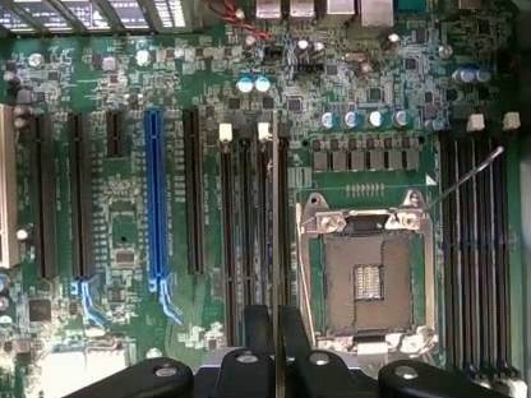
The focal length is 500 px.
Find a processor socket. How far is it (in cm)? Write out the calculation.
Pixel: (361, 277)
Opposite edges: (299, 274), (434, 270)
Span in the image = √((434 − 299)² + (274 − 270)²) = 135 px
Physical span ≈ 7.8 cm
Distance = focal length × physical span ÷ span in the image = 500 × 7.8 ÷ 135 = 28.9 cm
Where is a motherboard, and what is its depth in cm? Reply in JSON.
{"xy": [146, 72], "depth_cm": 27.8}
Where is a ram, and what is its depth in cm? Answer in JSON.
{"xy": [264, 213], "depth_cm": 27.8}
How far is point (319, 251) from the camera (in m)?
0.280
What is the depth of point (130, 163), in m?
0.277
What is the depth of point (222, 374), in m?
0.100
